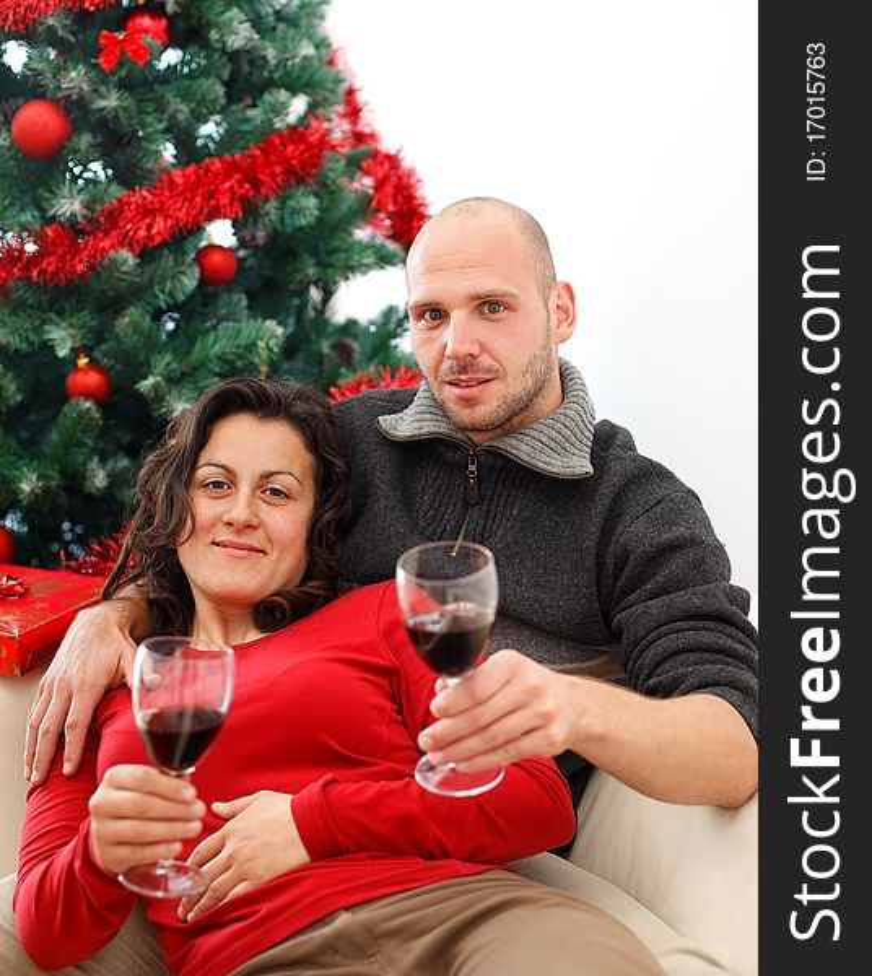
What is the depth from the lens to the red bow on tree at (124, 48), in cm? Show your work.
Edges: (98, 51), (151, 51)
Actual size across the line of sight ≈ 10.1 cm
Apparent size = 151 - 98 = 53 px
Focal length ≈ 1230 px
Distance = focal length · actual size / apparent size = 1230 · 10.1 / 53 = 234.4 cm
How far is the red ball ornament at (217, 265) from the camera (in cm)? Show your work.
Edges: (217, 244), (217, 287)
Actual size across the line of sight ≈ 8.8 cm
Apparent size = 287 - 244 = 43 px
Distance = focal length · actual size / apparent size = 1230 · 8.8 / 43 = 251.7 cm
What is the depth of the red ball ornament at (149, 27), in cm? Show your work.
Edges: (124, 21), (169, 40)
Actual size across the line of sight ≈ 9.6 cm
Apparent size = √((169 - 124)² + (40 - 21)²) = 49 px
Distance = focal length · actual size / apparent size = 1230 · 9.6 / 49 = 241.0 cm
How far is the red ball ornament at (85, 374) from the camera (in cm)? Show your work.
Edges: (83, 351), (83, 399)
Actual size across the line of sight ≈ 9.7 cm
Apparent size = 399 - 351 = 48 px
Distance = focal length · actual size / apparent size = 1230 · 9.7 / 48 = 248.6 cm
